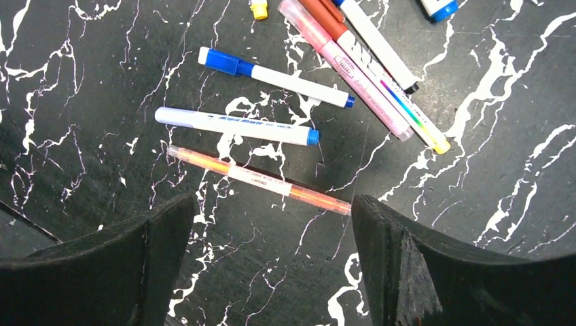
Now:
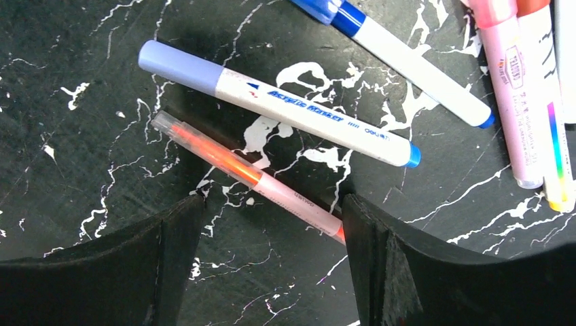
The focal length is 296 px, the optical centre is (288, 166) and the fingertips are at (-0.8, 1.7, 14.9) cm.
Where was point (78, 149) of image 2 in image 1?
[136, 177]
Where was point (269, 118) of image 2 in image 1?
[227, 134]
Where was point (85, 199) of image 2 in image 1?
[142, 208]
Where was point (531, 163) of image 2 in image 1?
[392, 120]
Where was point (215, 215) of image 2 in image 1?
[213, 206]
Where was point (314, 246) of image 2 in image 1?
[281, 220]
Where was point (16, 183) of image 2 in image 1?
[109, 204]
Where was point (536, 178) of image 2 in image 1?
[404, 130]
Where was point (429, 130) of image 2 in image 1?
[324, 118]
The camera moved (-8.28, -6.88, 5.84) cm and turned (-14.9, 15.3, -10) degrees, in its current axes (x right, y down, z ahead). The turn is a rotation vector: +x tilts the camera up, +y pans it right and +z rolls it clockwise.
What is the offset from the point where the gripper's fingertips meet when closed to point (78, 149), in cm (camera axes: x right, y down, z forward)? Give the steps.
Same point in image 1: (136, 177)
Lens distortion: small
With the camera's turn undone = (136, 177) rotated by (14.9, -15.3, 10) degrees = (15, 51)
Parallax in y = 51 - 149 = -98 px
Pixels from centre = 51 - 166 = -115 px
Depth = (focal length · move down - pixels from centre · move ahead) / parallax = (296 · (-6.88) - (-115) · 5.84) / (-98) = (-2036.48 - (-671.6)) / (-98) = -1364.88 / (-98) = 13.9 cm
Right of the camera ≈ -10.0 cm
Down from the camera ≈ -0.8 cm
From the fingertips = (right, down, depth) - fingertips = (-10.0, -0.8, 13.9) - (-0.8, 1.7, 14.9) = (-9.2, -2.5, -1.0) cm
Between the fingers? no
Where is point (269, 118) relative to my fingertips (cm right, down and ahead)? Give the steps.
Same point in image 1: (227, 134)
Lens distortion: small
With the camera's turn undone = (227, 134) rotated by (14.9, -15.3, 10) degrees = (145, 24)
Parallax in x = 145 - 269 = -124 px
Pixels from centre = 145 - 288 = -143 px
Depth = (focal length · move right - pixels from centre · move ahead) / parallax = (296 · (-8.28) - (-143) · 5.84) / (-124) = (-2450.88 - (-835.12)) / (-124) = -1615.76 / (-124) = 13.0 cm
Right of the camera = (x - centre x) · depth / focal length = (269 - 288) · 13.0 / 296 = -0.8 cm
Down from the camera = (y - centre y) · depth / focal length = (118 - 166) · 13.0 / 296 = -2.1 cm
From the fingertips = (right, down, depth) - fingertips = (-0.8, -2.1, 13.0) - (-0.8, 1.7, 14.9) = (0.0, -3.8, -1.9) cm
Between the fingers? no
